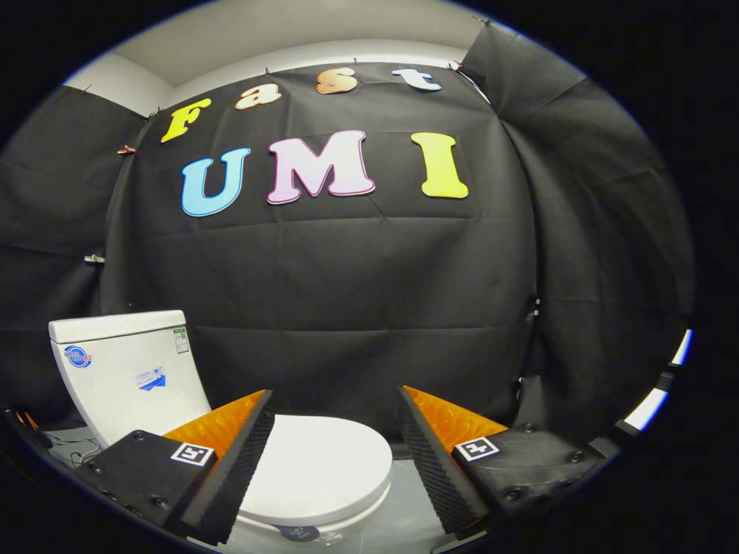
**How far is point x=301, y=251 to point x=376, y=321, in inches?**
Roughly 13.1 inches.

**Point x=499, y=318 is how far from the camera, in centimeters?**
Roughly 74.7 centimeters.

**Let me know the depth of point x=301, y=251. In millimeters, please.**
The camera is 757 millimeters from point x=301, y=251.

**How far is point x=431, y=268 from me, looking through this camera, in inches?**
Its depth is about 29.8 inches.

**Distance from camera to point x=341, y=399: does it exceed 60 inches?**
No.

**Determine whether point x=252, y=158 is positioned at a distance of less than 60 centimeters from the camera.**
No.

